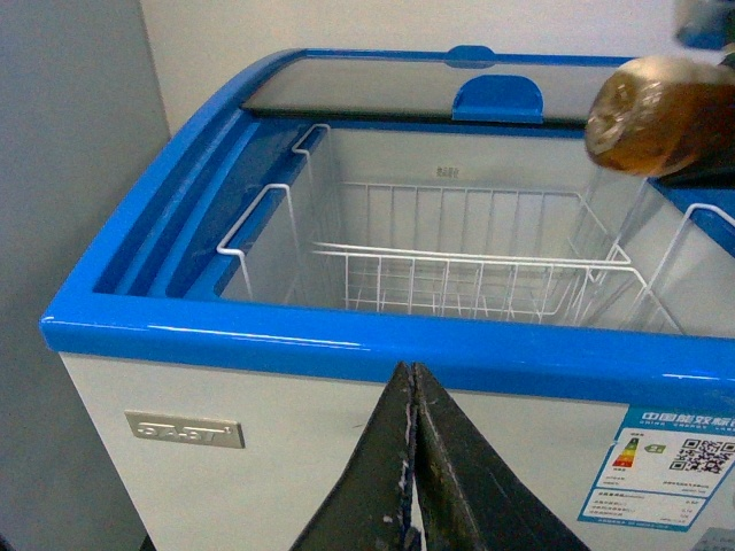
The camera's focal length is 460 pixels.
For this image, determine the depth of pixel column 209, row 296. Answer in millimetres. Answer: 298mm
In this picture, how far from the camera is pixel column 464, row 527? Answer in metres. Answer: 0.063m
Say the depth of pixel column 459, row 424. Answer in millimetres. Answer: 78mm
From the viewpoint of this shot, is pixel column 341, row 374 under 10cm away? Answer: no
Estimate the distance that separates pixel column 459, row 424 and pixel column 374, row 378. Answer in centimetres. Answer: 14.9cm
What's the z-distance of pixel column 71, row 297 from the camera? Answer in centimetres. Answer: 24.6cm
